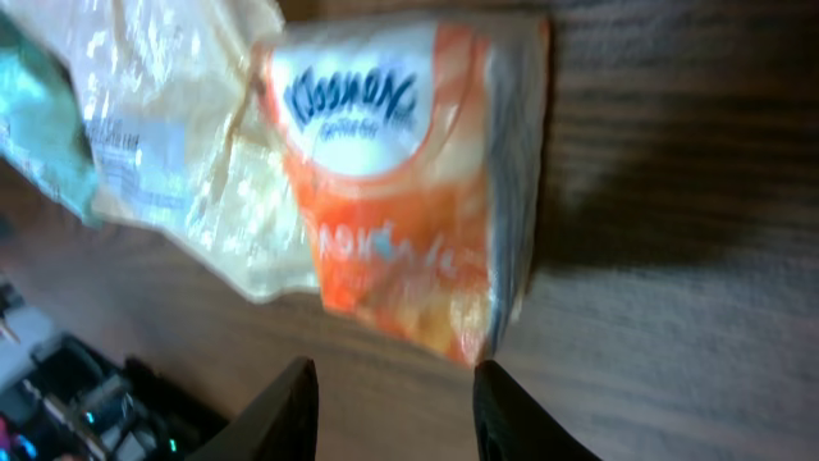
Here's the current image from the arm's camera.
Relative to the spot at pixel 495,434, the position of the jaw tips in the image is higher.
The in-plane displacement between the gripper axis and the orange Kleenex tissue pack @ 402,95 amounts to 0 mm to the left and 63 mm up.
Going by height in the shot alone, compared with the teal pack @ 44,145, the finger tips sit lower.
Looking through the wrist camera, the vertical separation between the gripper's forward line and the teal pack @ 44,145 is 32 mm up.
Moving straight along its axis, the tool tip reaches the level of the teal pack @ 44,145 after 94 mm.
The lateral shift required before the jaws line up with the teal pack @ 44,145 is 149 mm to the left.
